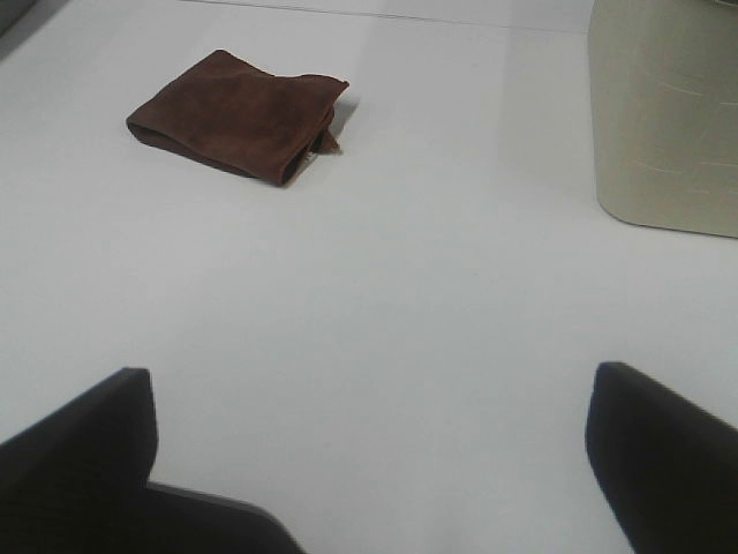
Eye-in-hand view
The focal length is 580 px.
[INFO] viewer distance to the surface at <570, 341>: 40 cm.
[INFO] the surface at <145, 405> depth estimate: 12 cm.
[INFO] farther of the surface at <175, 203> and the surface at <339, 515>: The surface at <175, 203>.
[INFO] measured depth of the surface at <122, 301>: 43 cm.
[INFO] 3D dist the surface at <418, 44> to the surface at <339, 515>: 51 cm.
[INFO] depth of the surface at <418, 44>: 65 cm.
